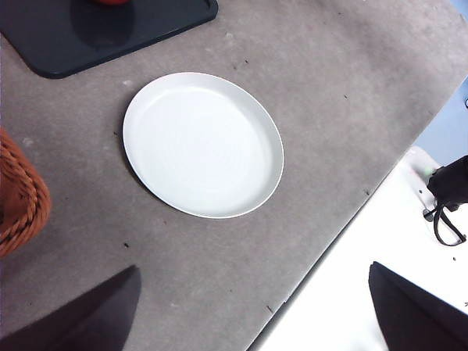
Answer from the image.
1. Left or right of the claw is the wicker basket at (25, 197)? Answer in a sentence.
The wicker basket at (25, 197) is positioned to the gripper's left.
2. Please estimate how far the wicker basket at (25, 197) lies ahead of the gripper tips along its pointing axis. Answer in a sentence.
The remaining forward travel before the fingers are even with the wicker basket at (25, 197) is 5.7 inches.
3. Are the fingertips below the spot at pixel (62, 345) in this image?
No.
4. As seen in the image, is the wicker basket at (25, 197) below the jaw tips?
No.
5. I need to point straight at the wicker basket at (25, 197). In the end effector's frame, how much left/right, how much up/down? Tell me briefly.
Move the gripper 6.9 inches left and 1.2 inches down.
